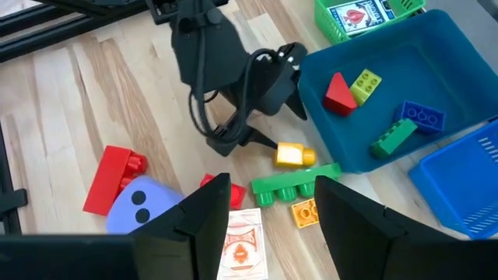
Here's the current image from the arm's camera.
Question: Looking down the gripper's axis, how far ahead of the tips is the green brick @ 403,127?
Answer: Still 258 millimetres.

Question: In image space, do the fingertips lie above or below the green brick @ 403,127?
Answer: The fingertips appear below the green brick @ 403,127 in the photo.

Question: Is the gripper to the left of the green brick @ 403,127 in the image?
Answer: yes

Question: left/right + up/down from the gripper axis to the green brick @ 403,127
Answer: Move the gripper 216 millimetres to the right and 56 millimetres down.

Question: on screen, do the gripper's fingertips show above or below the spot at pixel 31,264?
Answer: In the image, the gripper's fingertips are above the spot at pixel 31,264.

